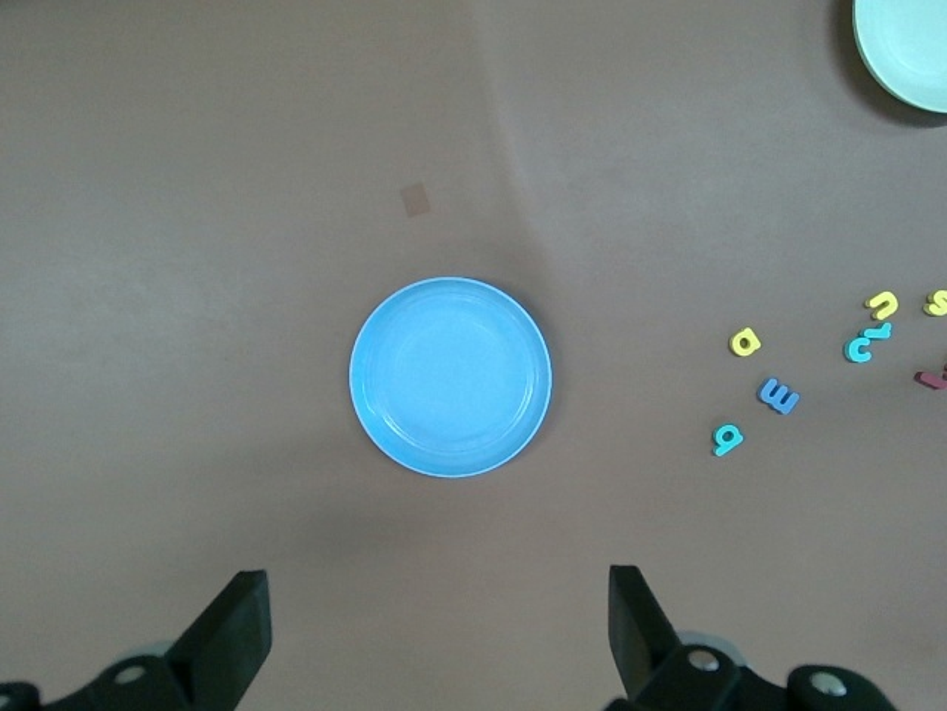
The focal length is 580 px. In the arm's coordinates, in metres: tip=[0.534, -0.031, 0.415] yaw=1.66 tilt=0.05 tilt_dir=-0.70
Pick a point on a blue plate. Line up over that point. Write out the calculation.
Blue plate: pixel (449, 376)
Where the gripper would land: (484, 371)
Gap right in the image ≈ -0.036 m
Gap up in the image ≈ -0.005 m
Image right, in the arm's axes = (cos(yaw), sin(yaw)) = (cos(1.66), sin(1.66)) = (-0.089, 0.996)
Image up, in the arm's axes = (-sin(yaw), cos(yaw)) = (-0.996, -0.089)
Move = gap right × image right + gap up × image up = -0.036 × (-0.089, 0.996) + (-0.005) × (-0.996, -0.089) = (0.008, -0.035) m
Target = tip + move = (0.534, -0.031) + (0.008, -0.035) = (0.542, -0.066) m
Distance to move = √(0.008² + (-0.035)²) = 0.036 m
Lined up to begin with (within 0.02 m)? 0.036 ≥ 0.02, so no
